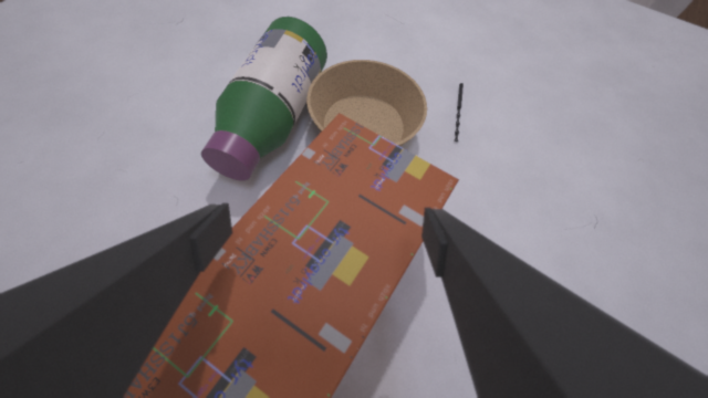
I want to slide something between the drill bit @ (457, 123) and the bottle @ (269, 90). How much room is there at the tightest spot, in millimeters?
106

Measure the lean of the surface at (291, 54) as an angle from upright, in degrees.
63

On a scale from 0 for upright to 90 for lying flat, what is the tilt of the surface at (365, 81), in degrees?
22

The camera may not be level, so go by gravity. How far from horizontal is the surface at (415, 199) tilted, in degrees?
0

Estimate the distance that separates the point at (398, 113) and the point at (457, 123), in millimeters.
45

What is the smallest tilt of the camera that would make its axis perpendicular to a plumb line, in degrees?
61

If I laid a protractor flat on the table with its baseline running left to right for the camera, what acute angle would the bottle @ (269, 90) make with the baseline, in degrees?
73

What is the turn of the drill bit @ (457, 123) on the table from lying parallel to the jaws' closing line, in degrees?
79

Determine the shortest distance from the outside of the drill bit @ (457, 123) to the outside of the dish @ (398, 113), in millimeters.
34

